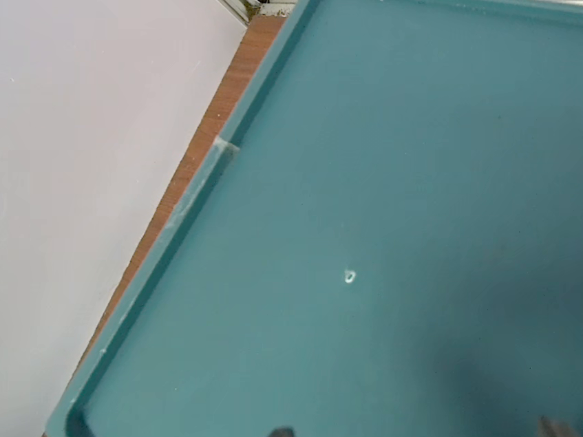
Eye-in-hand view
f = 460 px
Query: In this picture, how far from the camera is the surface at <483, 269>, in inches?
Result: 4.8 inches or so.
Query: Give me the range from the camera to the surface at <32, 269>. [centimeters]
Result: The depth is 63.4 centimeters.
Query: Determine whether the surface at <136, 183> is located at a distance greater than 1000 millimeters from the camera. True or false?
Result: false
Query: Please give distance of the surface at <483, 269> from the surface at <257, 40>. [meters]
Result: ~0.572 meters
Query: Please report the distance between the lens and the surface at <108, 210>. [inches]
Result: Its depth is about 26.5 inches.
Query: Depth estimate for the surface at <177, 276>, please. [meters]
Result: Roughly 0.204 meters from the viewpoint.
